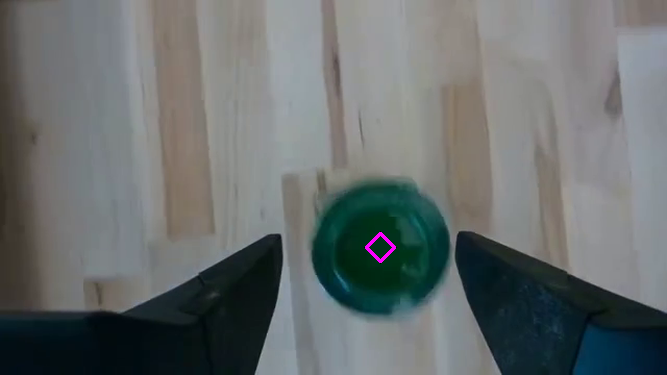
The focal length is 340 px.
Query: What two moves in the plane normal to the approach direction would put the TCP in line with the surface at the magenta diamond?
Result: Right 0.4 cm, then up 0.4 cm
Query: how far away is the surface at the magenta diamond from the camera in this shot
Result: ~10.3 cm
